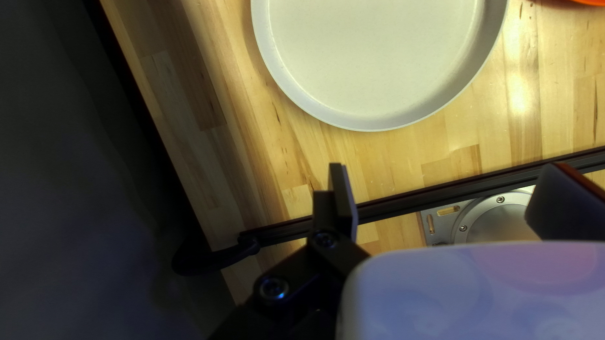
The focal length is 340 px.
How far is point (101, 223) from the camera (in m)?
0.411
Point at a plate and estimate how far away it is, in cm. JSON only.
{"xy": [372, 60], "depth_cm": 36.1}
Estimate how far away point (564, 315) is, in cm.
6.2
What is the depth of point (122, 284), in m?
0.407
